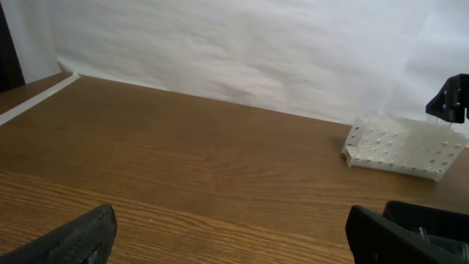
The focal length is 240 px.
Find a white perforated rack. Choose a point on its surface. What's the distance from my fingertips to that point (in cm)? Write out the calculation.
Where the fingertips would meet: pixel (230, 220), depth: about 9.7 cm
White perforated rack: pixel (414, 147), depth: about 42.3 cm
Forward = object depth - fingertip depth = 42.3 - 9.7 = 32.6 cm
Right of the fingertips: about 33.2 cm
Down from the fingertips: about -0.9 cm
Straight-line distance = sqrt(forward^2 + right^2 + down^2) = sqrt(32.6^2 + 33.2^2 + (-0.9)^2) = 46.5 cm
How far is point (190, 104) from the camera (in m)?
0.590
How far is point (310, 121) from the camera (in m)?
0.602
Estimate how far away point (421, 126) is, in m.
0.431
